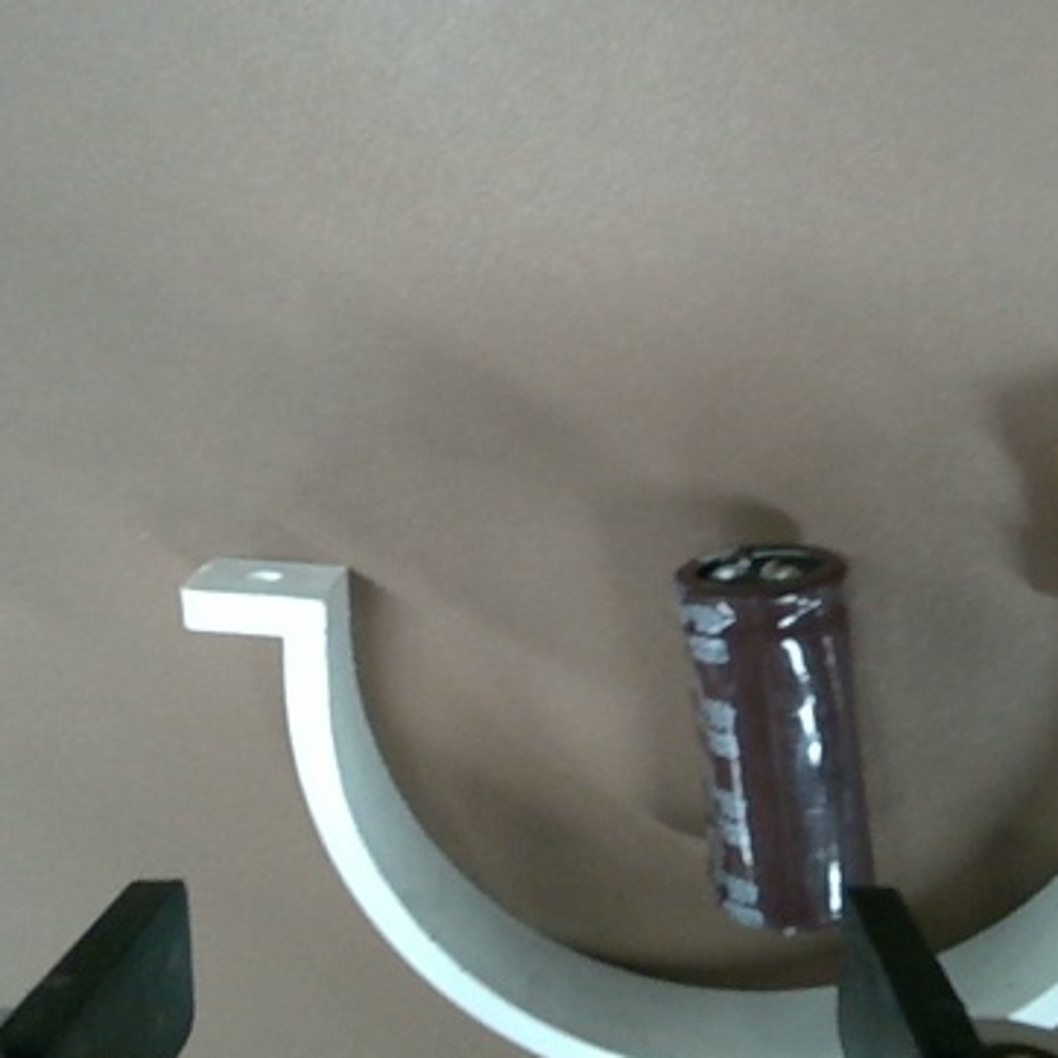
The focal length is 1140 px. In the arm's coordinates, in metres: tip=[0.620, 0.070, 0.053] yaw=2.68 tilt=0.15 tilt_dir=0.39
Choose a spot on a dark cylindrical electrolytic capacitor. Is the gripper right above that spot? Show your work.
Dark cylindrical electrolytic capacitor: pixel (761, 609)
Spot straight below the gripper: (562, 779)
Error right in the picture: about 0.037 m
Error up in the picture: about 0.043 m
Picture right, in the arm's axes = (cos(yaw), sin(yaw)) = (cos(2.68), sin(2.68)) = (-0.895, 0.445)
Picture up, in the arm's axes = (-sin(yaw), cos(yaw)) = (-0.445, -0.895)
Move = error right * picture right + error up * picture up = 0.037 * (-0.895, 0.445) + 0.043 * (-0.445, -0.895) = (-0.052, -0.022) m
Target = tip + move = (0.620, 0.070) + (-0.052, -0.022) = (0.568, 0.048) m
Distance to move = sqrt((-0.052)^2 + (-0.022)^2) = 0.056 m
Lined up (within 0.02 m)? 0.056 >= 0.02, so no
